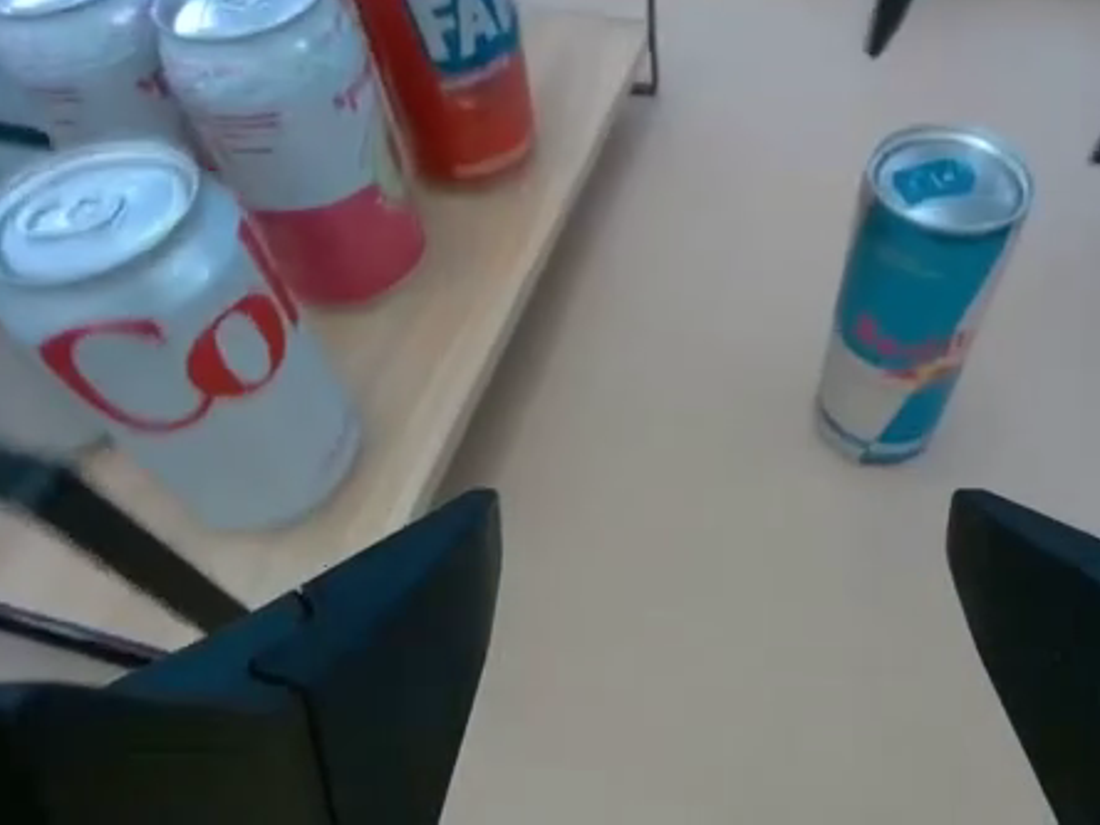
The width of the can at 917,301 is 5 cm.
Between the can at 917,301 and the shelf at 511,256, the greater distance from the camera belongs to the shelf.
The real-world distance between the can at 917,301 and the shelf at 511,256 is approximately 18 cm.
